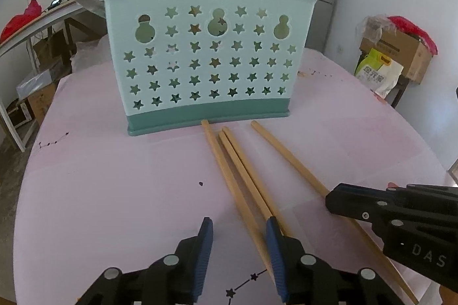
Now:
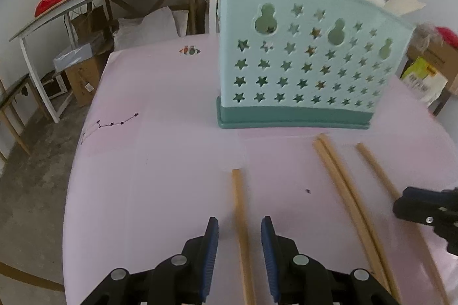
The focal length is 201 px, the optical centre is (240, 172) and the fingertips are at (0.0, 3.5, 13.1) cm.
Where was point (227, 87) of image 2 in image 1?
[126, 97]
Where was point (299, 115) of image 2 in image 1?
[201, 112]
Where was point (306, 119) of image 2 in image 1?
[210, 116]
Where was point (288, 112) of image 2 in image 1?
[189, 111]
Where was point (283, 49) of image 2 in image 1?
[166, 51]
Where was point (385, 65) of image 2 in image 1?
[286, 44]
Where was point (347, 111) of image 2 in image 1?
[254, 100]
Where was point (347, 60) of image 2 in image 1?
[237, 48]
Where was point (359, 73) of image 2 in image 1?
[257, 58]
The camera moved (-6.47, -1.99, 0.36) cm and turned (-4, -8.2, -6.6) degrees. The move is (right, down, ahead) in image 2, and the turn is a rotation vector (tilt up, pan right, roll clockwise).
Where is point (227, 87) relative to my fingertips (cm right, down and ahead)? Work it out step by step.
Same point in image 1: (126, 97)
Lens distortion: too large to triangulate
Depth by eye ≈ 16.3 cm
Right of the camera ≈ -1.1 cm
Down from the camera ≈ -7.4 cm
From the fingertips = (right, down, depth) - fingertips = (-1.1, -7.4, 16.3) - (0.0, 3.5, 13.1) = (-1.1, -10.9, 3.2) cm
Between the fingers? no
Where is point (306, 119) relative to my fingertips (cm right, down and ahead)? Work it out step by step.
Same point in image 1: (210, 116)
Lens distortion: too large to triangulate
Depth by eye ≈ 20.0 cm
Right of the camera ≈ 7.0 cm
Down from the camera ≈ -5.6 cm
From the fingertips = (right, down, depth) - fingertips = (7.0, -5.6, 20.0) - (0.0, 3.5, 13.1) = (7.0, -9.1, 6.9) cm
Between the fingers? no
